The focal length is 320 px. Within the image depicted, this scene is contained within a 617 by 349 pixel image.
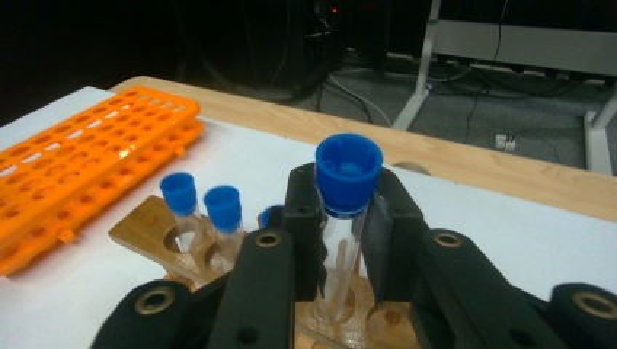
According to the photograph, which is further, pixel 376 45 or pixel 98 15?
pixel 376 45

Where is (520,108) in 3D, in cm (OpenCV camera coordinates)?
(103.7, -32.5, 152.4)

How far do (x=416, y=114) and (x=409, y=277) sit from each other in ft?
5.183

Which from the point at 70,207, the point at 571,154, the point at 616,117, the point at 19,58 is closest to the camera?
the point at 70,207

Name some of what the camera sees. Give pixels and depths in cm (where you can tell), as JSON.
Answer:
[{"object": "blue cap", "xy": [347, 175]}, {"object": "wooden rack", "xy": [147, 234], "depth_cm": 18.0}]

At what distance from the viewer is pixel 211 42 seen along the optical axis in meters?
1.481

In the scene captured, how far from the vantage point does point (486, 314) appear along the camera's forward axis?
48 mm

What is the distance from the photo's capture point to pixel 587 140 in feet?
4.185

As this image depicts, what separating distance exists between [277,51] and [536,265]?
1463mm

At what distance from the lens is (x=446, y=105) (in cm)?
158.3

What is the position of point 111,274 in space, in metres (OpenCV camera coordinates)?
(-0.163, 0.083, 0.261)

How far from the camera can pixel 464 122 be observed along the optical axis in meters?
1.461

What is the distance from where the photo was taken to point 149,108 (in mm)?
372

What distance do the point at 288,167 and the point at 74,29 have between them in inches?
46.78

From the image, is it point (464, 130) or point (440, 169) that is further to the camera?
point (464, 130)

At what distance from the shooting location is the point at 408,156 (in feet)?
1.246

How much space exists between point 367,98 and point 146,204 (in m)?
1.636

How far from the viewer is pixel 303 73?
1607mm
